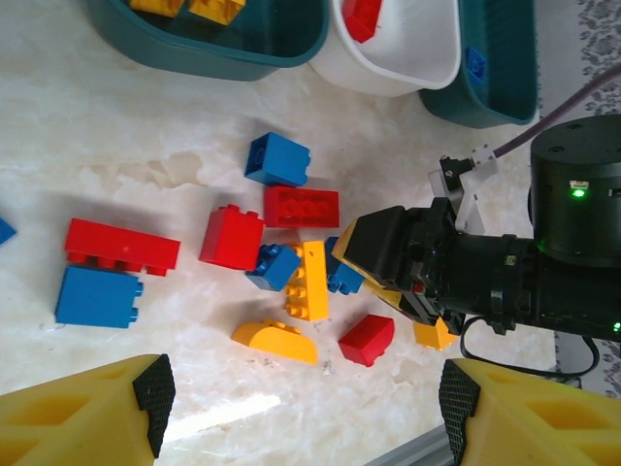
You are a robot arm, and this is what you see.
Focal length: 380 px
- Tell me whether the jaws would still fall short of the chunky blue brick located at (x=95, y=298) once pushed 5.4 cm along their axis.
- Yes
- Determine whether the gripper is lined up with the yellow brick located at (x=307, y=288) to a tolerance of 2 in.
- No
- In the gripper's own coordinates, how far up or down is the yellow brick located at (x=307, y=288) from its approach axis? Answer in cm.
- Down by 9.8 cm
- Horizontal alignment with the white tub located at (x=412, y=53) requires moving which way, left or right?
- Right
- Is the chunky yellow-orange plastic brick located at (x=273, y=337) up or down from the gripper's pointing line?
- Down
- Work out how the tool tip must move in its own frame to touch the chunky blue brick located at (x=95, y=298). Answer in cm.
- Left by 12.2 cm, down by 5.6 cm, forward by 11.1 cm
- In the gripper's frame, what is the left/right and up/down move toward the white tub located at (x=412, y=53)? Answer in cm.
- Right by 11.5 cm, up by 6.9 cm
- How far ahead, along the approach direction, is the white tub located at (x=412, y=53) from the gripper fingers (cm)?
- About 39.1 cm
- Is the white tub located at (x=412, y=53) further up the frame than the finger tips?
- Yes
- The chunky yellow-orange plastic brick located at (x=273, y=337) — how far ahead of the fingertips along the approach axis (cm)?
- About 15.2 cm
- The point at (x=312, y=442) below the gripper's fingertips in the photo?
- Yes
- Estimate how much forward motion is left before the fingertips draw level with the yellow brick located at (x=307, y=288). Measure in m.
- About 0.185 m
